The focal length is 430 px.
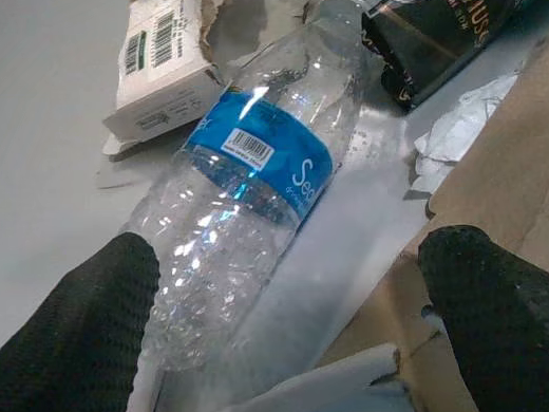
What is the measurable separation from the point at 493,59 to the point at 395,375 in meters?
0.118

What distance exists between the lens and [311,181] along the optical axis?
0.140m

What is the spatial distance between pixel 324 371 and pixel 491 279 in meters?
0.062

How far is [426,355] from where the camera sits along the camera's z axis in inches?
4.50

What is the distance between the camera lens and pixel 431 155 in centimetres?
14.8

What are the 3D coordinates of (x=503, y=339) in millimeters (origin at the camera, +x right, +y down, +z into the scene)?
(37, 22, 71)

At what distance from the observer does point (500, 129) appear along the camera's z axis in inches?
5.46

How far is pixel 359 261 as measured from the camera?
0.454ft

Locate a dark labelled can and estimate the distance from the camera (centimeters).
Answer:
(439, 22), 14.6 centimeters

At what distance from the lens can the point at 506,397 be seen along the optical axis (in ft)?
0.230

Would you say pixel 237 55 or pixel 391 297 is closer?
pixel 391 297

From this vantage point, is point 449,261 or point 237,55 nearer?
point 449,261

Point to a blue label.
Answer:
(254,167)

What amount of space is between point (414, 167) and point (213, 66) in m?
0.099

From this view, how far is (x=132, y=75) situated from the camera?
212 millimetres

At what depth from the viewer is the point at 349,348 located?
0.413 feet

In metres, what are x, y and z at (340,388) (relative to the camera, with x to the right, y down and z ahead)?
(0.018, 0.050, 0.118)

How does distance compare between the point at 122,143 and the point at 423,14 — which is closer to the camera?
the point at 423,14

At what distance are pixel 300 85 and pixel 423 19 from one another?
0.153 ft
